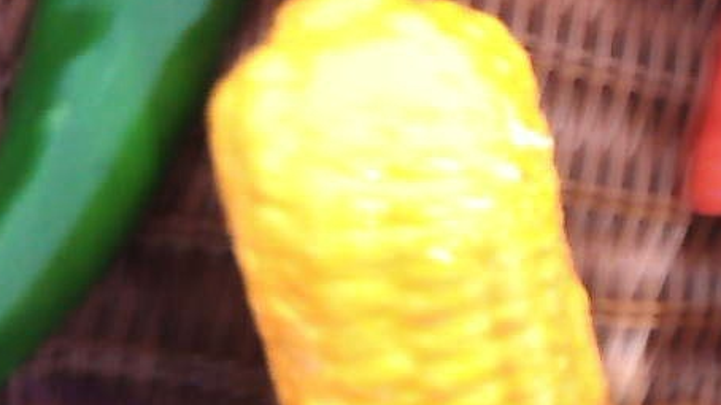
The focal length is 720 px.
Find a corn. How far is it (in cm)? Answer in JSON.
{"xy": [427, 375], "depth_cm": 9.8}
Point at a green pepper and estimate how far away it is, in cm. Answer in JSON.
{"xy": [78, 167], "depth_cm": 10.4}
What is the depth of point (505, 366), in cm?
10.1
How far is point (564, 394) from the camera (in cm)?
10.7
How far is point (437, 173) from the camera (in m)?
0.095
